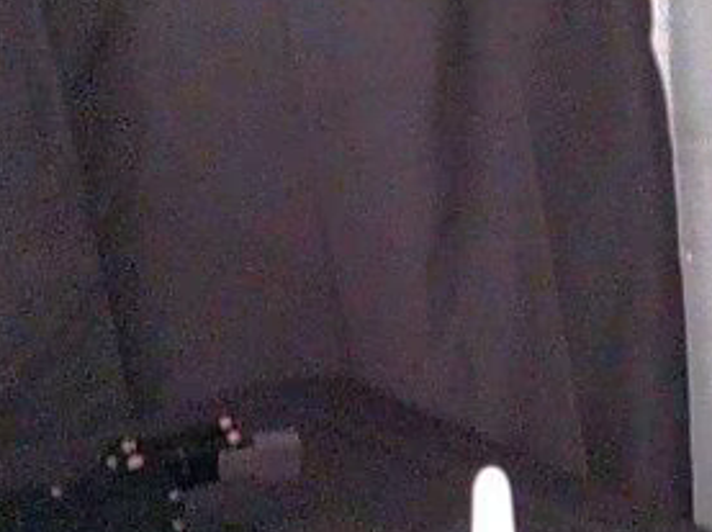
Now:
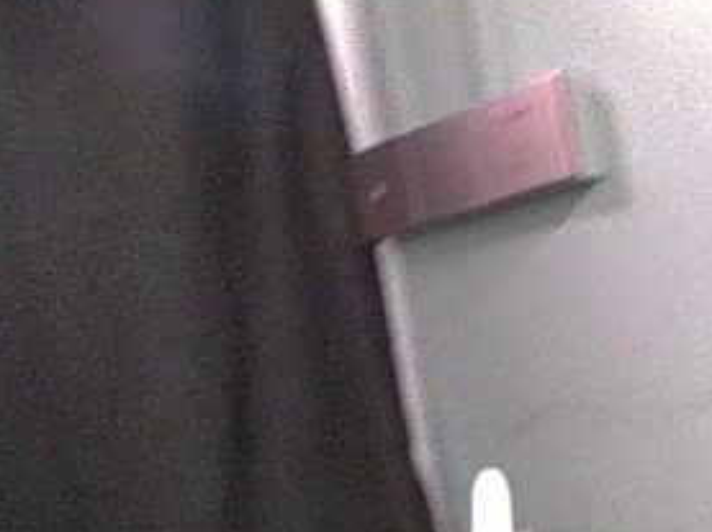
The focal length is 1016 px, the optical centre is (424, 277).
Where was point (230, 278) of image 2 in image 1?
out of view
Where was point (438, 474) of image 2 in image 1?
[674, 62]
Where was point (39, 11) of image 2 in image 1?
out of view
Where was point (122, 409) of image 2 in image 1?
out of view
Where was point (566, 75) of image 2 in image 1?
out of view
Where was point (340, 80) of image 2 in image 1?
out of view
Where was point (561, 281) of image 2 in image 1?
out of view
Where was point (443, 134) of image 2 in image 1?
out of view
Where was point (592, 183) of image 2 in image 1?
out of view
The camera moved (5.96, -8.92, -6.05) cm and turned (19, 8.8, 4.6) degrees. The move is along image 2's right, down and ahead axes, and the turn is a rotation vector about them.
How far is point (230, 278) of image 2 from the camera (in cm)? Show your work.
In image 1: out of view, so can't triangulate
Depth by eye ≈ 96.1 cm
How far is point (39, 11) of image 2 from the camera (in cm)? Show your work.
In image 1: out of view, so can't triangulate
Depth by eye ≈ 90.2 cm
